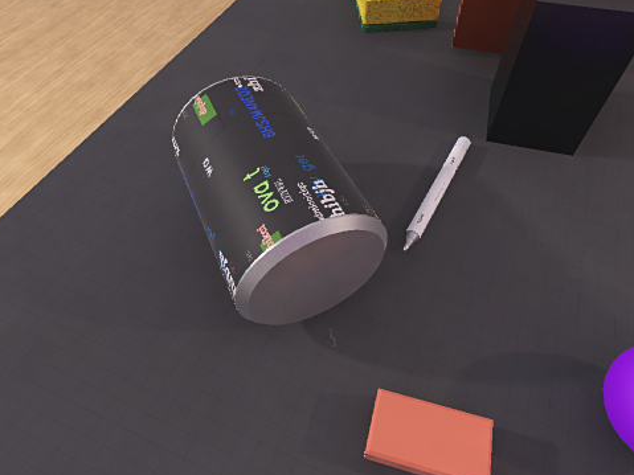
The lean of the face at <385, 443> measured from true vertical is 90 deg.
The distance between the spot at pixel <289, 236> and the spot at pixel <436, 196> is 122 mm.
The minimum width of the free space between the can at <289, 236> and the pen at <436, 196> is 27 mm.
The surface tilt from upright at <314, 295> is 0 deg.
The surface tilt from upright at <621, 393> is 13 deg.
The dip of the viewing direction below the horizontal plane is 56 deg.
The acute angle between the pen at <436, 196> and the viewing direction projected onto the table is 35 deg.
